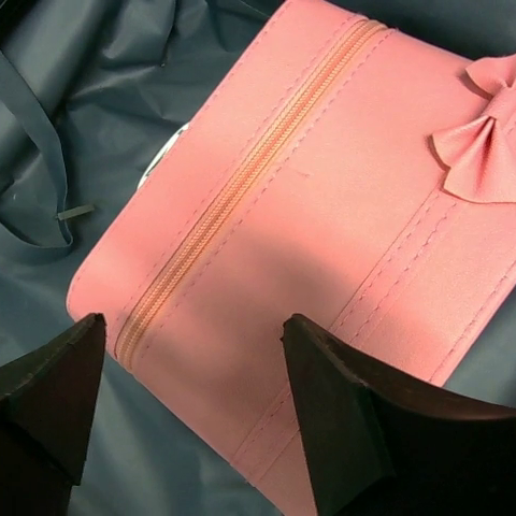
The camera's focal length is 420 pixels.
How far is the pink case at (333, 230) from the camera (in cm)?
16.4
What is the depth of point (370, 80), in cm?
16.8
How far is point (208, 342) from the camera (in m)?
0.160
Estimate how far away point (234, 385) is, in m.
0.155
